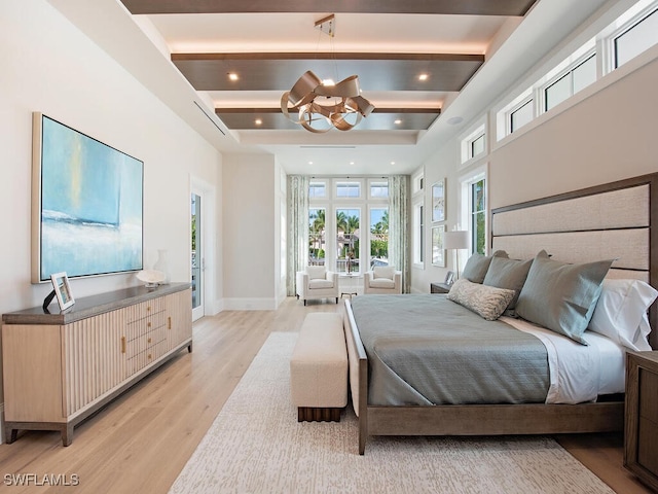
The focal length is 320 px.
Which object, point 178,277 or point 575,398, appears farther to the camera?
point 178,277

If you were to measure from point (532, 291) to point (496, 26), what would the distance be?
235 centimetres

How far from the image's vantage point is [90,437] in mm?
2039

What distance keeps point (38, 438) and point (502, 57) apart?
4704mm

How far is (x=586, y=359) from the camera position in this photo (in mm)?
1865

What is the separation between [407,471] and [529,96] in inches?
144

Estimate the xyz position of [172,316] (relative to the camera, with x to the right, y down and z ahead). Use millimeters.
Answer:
(-1603, 710, 3238)

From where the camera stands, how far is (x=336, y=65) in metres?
3.14

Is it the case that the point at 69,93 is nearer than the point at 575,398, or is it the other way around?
the point at 575,398

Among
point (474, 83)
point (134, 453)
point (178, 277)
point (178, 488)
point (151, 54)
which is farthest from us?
point (178, 277)

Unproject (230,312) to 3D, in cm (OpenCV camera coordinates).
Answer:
(-180, 119, 579)

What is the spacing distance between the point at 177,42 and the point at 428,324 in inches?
135

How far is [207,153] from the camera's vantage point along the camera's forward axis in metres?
5.34

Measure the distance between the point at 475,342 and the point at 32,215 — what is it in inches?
119

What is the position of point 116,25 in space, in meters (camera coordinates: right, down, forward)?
(-1.68, -1.76, 2.51)

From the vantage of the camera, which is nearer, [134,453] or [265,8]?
[134,453]

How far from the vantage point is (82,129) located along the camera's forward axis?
8.58 ft

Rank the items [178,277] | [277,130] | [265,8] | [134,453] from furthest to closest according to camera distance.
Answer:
[277,130] → [178,277] → [265,8] → [134,453]

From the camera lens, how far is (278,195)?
642 cm

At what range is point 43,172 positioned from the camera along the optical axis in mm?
2193

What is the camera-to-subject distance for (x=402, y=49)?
3.21 meters

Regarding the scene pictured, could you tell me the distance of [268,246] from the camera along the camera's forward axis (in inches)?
239

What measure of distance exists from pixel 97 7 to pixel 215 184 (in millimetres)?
3447
